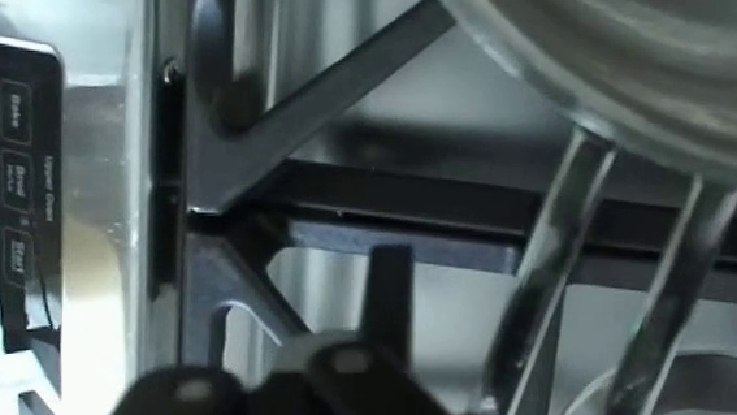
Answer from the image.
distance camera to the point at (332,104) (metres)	0.256
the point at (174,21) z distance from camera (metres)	0.272
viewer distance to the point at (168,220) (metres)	0.293
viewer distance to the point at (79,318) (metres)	0.307
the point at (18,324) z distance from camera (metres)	0.328
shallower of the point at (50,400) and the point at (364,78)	point at (364,78)
